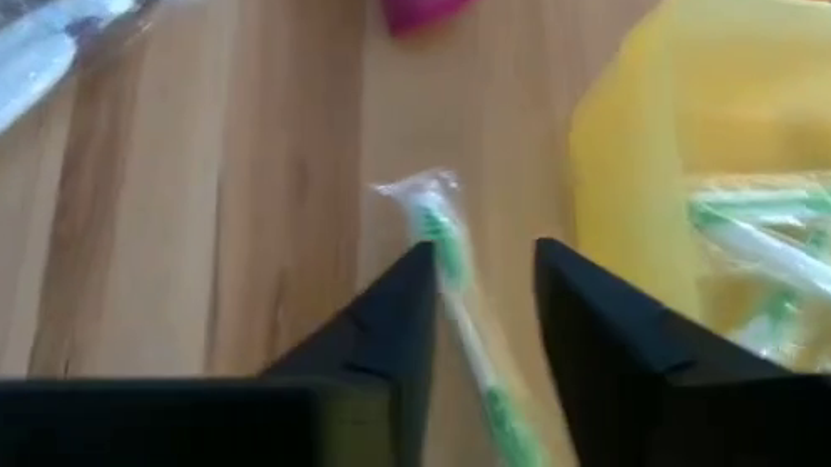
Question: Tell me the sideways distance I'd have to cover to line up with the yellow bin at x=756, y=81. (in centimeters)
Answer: Right 10.5 centimeters

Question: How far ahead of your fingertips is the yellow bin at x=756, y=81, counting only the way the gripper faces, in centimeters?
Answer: 10.1 centimeters

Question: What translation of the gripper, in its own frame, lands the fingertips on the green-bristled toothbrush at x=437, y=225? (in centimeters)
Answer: Left 1.2 centimeters, then down 2.1 centimeters, then forward 5.5 centimeters

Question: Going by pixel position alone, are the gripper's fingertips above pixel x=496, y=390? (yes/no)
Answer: Yes

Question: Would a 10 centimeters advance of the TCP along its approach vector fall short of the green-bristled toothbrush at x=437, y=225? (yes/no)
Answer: No

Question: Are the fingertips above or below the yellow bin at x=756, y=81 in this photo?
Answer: Below

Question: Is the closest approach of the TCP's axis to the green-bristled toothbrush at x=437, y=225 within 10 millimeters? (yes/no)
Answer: No

